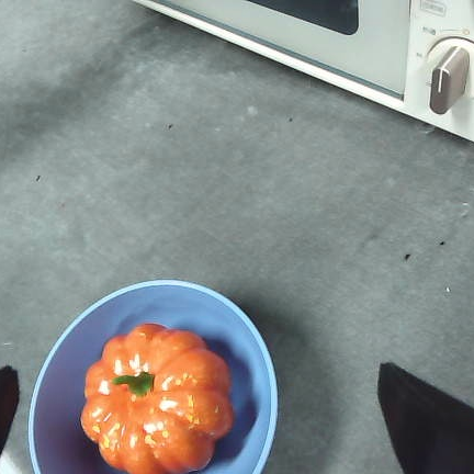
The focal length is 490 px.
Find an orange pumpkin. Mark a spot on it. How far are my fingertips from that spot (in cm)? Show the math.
Where the fingertips would meet: at (201, 380), depth ~ 12.3 cm
Orange pumpkin: at (158, 410), depth ~ 24.8 cm
Ahead = object depth - fingertip depth = 24.8 - 12.3 = 12.5 cm
Right of the fingertips ~ -2.0 cm
Down from the fingertips ~ 4.5 cm
Distance = sqrt(ahead**2 + right**2 + down**2) = sqrt(12.5**2 + (-2.0)**2 + 4.5**2) = 13.4 cm
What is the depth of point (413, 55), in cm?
27.3
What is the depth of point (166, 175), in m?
0.390
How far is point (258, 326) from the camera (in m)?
0.314
